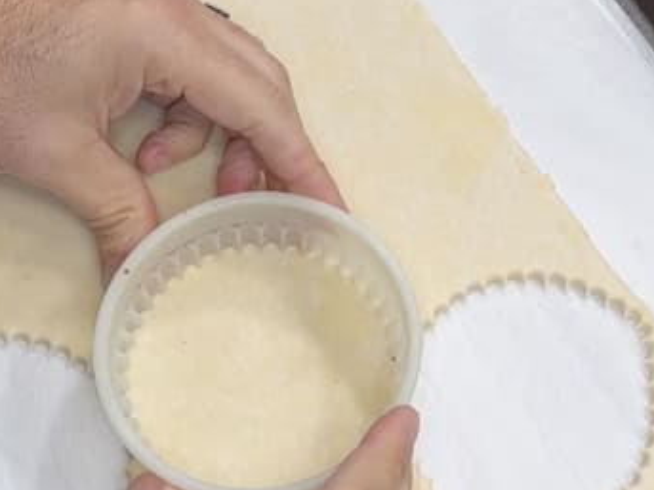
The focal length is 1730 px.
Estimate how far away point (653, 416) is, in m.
0.60
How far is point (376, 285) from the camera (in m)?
0.61
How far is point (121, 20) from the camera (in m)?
0.58
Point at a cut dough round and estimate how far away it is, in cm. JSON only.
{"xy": [258, 368], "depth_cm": 60.5}
